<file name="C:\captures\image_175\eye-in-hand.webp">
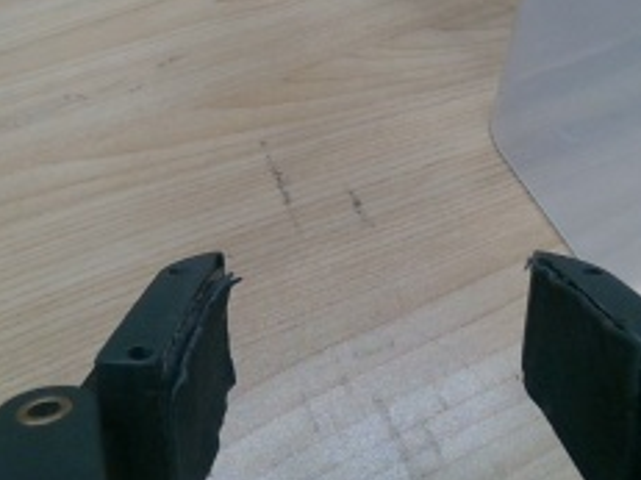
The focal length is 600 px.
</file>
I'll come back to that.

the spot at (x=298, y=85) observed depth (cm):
23.0
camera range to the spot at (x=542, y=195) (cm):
19.3
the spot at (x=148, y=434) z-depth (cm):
7.0
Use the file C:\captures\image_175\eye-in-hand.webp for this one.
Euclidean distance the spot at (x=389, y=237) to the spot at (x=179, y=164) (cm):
7.9
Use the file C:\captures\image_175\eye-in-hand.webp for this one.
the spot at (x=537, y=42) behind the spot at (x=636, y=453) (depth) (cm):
9.9
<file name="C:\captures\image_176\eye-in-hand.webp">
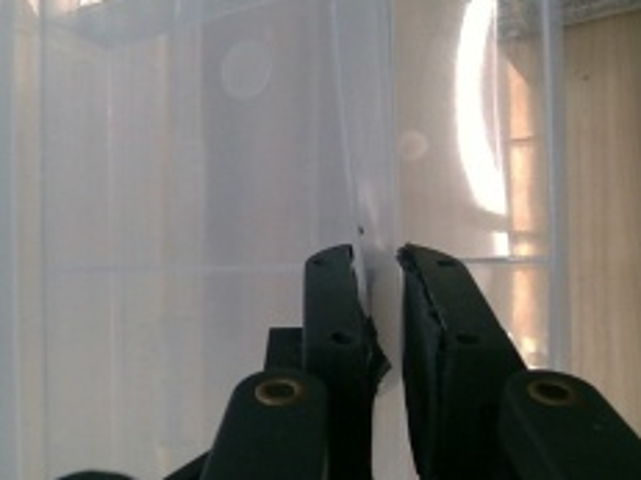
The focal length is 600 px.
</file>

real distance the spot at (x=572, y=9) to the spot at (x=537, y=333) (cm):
13.0
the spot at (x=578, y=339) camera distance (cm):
24.9
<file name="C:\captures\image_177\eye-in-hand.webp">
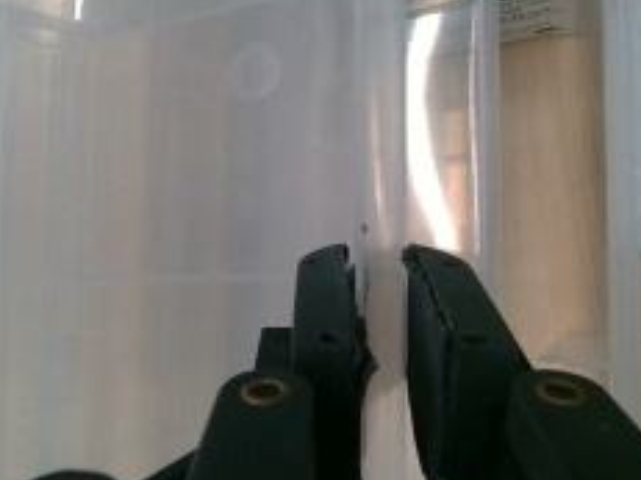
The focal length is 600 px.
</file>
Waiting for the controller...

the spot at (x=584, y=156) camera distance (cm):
23.8
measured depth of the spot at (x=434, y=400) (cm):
8.2
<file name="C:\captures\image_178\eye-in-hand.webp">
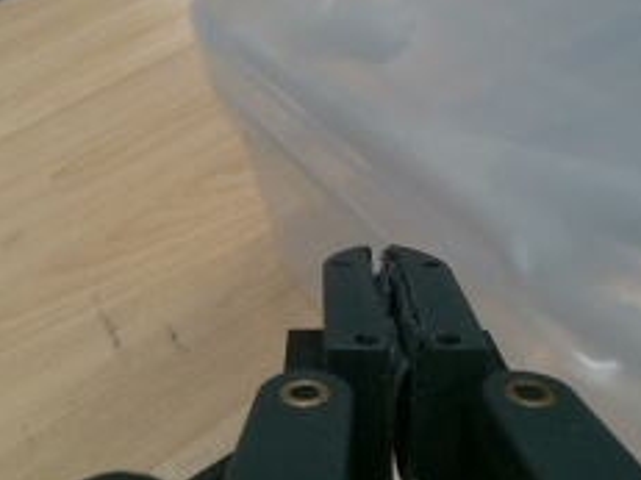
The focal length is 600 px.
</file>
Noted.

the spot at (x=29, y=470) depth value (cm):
21.2
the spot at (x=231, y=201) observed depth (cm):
27.9
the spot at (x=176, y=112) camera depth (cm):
32.0
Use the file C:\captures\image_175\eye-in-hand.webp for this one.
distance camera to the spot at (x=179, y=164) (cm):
21.4
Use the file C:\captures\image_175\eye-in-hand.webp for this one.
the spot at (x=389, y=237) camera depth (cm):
19.4
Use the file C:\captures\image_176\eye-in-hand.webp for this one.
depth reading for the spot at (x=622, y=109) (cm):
24.5
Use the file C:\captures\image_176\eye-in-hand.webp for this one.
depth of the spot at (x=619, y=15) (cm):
24.5
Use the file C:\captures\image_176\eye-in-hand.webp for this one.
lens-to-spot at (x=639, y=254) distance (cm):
23.9
